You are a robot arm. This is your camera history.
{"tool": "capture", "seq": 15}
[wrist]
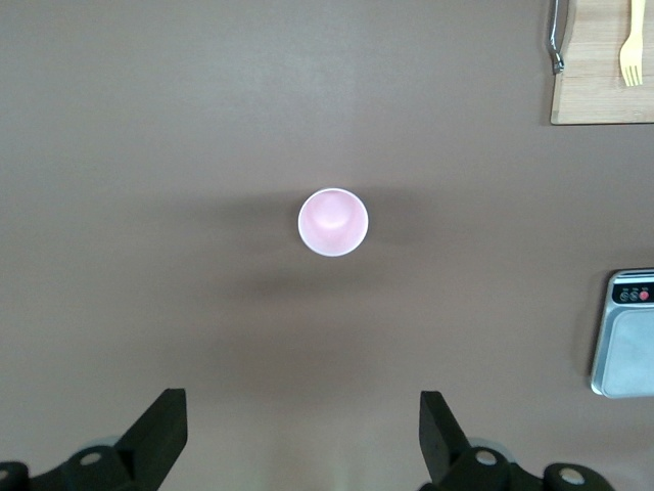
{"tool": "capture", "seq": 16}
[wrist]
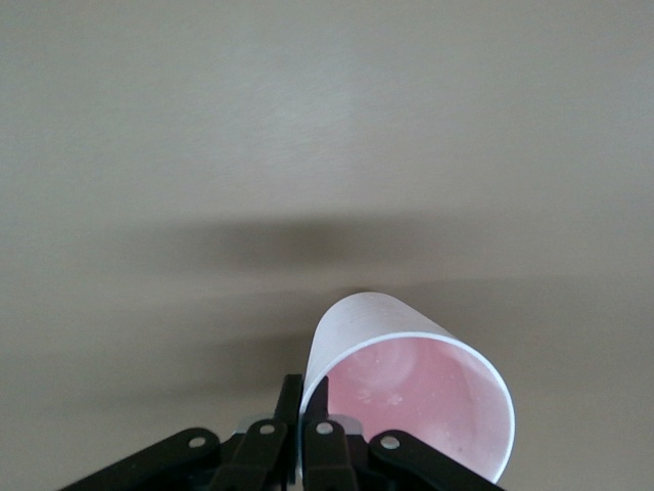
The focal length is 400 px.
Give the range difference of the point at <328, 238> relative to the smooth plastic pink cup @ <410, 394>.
My estimate is 3.5 cm.
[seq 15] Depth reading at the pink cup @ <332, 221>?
I'd estimate 51.3 cm.
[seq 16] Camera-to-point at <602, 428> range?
Close to 26.4 cm.
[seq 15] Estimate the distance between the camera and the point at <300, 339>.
The point at <300, 339> sits about 56.5 cm away.
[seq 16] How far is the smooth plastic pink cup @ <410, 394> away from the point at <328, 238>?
~9.5 cm
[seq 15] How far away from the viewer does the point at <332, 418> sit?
Its depth is about 60.9 cm.
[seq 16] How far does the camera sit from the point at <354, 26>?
It's roughly 21.0 cm from the lens.
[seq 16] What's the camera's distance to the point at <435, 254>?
Roughly 23.6 cm.
